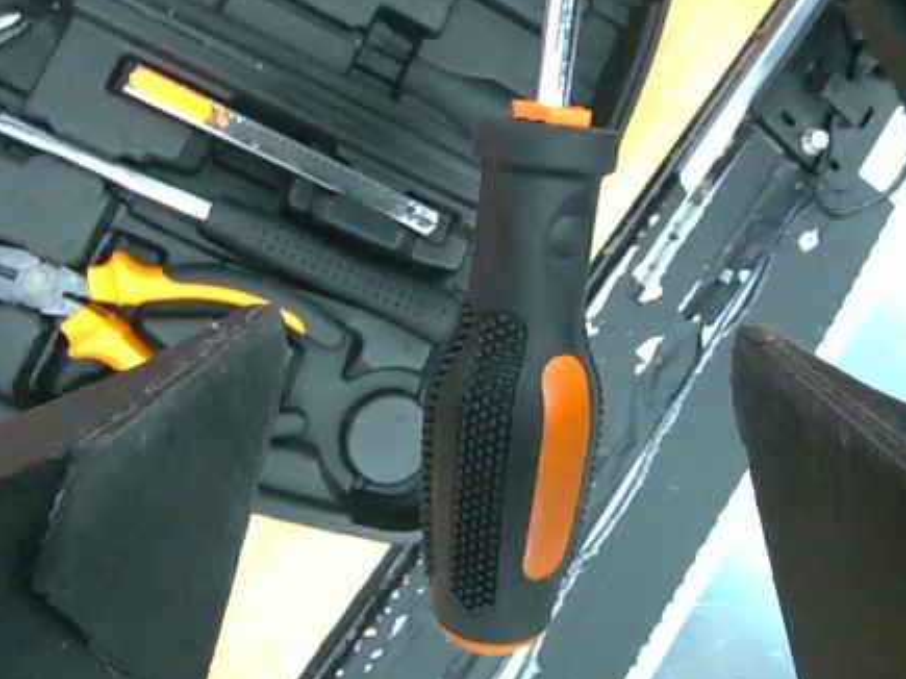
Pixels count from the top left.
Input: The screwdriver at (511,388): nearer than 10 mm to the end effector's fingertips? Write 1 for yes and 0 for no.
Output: 0
